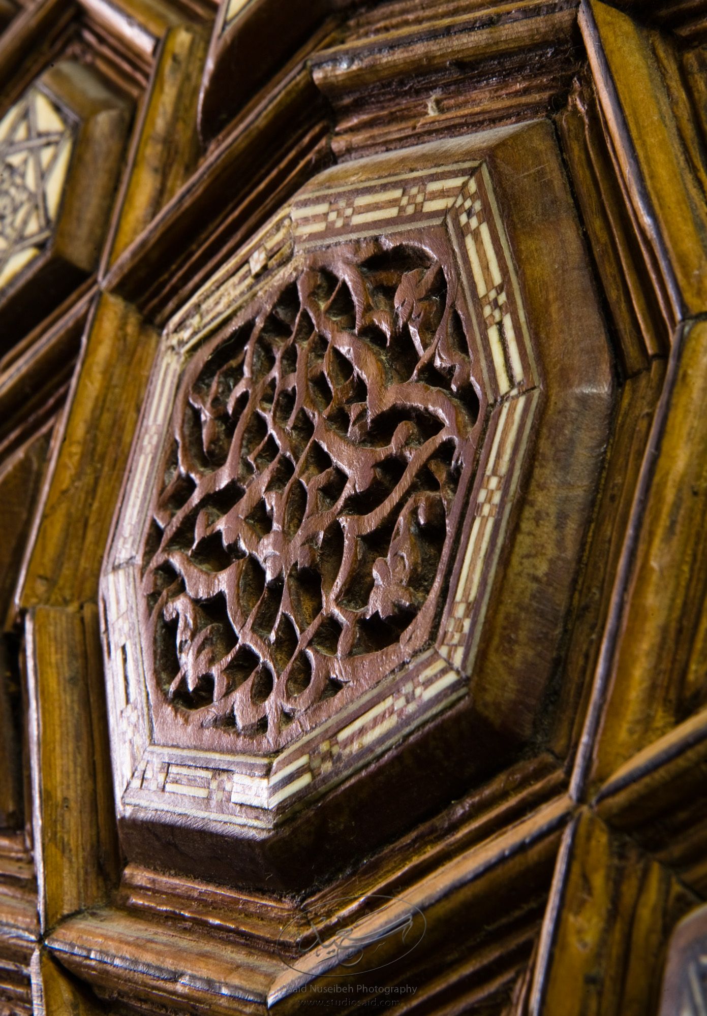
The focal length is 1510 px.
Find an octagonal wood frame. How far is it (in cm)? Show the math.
Pixel: (472, 581)
Edges: (249, 881), (483, 134)
Size in pixels = √((483 - 249)² + (881 - 134)²) = 783 px
True size ≈ 10.8 cm
Distance = focal length · true size / size in pixels = 1510 · 10.8 / 783 = 20.8 cm
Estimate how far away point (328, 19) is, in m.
0.26
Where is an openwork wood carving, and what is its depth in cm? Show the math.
Pixel: (311, 493)
Edges: (229, 724), (400, 245)
Size in pixels = √((400 - 229)² + (724 - 245)²) = 509 px
True size ≈ 7.3 cm
Distance = focal length · true size / size in pixels = 1510 · 7.3 / 509 = 21.7 cm
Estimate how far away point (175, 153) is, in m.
0.28
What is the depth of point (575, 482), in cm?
19.5
